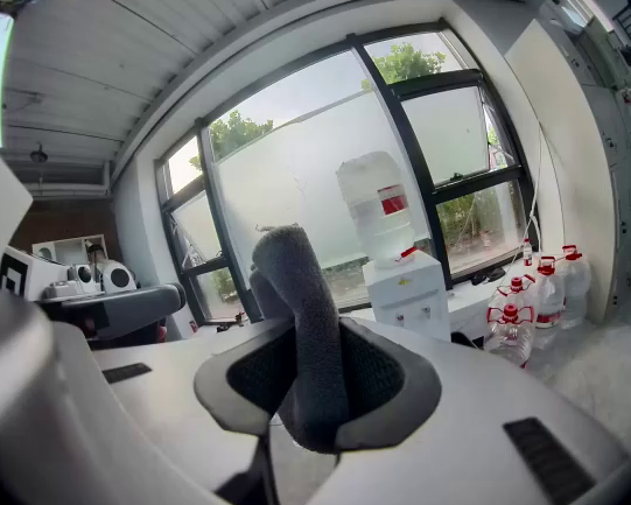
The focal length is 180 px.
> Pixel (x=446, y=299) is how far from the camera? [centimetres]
About 61.5 centimetres from the camera.
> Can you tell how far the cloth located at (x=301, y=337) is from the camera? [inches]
Somewhere near 3.6 inches.
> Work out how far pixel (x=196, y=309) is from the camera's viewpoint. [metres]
Pixel (x=196, y=309) sits about 2.037 metres away.
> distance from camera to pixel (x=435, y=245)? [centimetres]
Depth: 108.5 centimetres.
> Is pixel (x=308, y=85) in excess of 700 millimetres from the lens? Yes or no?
yes
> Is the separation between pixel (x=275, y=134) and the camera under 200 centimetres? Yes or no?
yes
